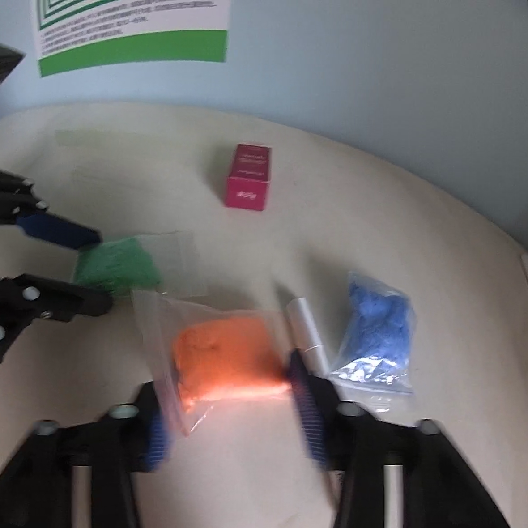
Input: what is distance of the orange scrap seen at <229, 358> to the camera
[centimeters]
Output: Close to 11.2 cm.
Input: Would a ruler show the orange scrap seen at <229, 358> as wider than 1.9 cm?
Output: Yes
